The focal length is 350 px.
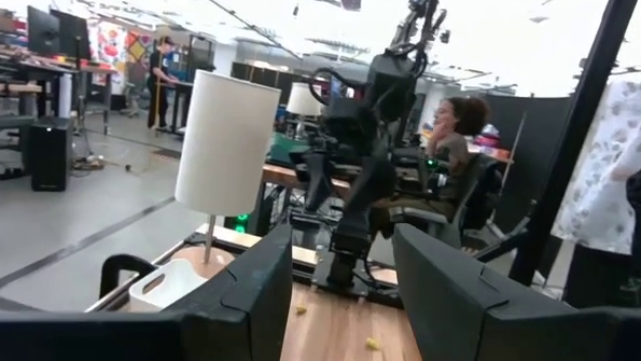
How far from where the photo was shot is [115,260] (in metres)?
0.662

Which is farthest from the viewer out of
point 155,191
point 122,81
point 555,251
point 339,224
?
point 122,81

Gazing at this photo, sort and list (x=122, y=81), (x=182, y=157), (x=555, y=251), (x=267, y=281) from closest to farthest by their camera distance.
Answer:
(x=267, y=281) < (x=182, y=157) < (x=555, y=251) < (x=122, y=81)

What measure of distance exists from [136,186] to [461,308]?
4.053 m

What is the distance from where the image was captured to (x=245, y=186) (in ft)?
2.134

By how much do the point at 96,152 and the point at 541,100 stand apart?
534.5cm

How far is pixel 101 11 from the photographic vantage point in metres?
5.128

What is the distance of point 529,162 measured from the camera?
3533 millimetres

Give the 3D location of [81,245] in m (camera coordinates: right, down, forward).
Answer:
(-1.653, 0.446, 2.360)

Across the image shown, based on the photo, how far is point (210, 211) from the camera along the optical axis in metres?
0.632

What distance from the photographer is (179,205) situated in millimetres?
3404

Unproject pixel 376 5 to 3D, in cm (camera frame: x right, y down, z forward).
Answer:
(79.5, -248.3, 495.8)

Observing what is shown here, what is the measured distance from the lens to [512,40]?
14.653ft

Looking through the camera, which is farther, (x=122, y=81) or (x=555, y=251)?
(x=122, y=81)

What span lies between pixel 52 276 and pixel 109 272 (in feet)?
5.875

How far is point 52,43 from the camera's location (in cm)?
377.5

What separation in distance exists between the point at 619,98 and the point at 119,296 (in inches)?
115.29

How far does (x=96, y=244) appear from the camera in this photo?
2.417m

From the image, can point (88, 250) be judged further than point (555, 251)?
No

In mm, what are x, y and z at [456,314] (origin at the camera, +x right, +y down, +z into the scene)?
(27, 27, 69)

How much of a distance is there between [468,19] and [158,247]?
4.466 meters

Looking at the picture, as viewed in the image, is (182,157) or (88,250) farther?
(88,250)

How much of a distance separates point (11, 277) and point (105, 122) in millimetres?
4233
